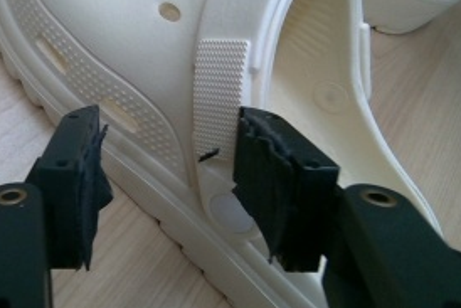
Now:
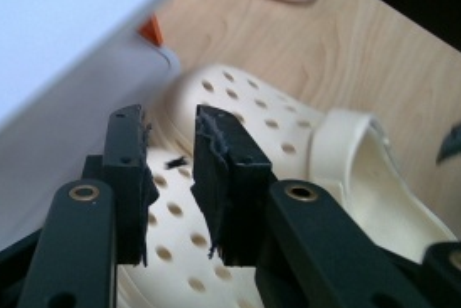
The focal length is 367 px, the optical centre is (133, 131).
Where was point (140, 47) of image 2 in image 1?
out of view
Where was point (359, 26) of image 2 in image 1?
out of view
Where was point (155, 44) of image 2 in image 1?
out of view
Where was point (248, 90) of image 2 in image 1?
out of view
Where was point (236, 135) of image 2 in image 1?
on the gripper
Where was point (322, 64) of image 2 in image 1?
out of view
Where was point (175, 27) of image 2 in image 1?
out of view
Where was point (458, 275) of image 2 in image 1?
on the gripper
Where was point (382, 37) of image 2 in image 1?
out of view
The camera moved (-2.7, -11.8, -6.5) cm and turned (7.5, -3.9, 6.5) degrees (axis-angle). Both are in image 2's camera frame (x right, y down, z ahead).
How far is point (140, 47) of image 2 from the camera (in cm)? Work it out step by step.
Match in image 1: out of view, so can't triangulate
Depth by eye ~ 34.7 cm
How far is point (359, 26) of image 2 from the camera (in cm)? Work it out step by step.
Match in image 1: out of view, so can't triangulate
Depth by eye ~ 44.9 cm
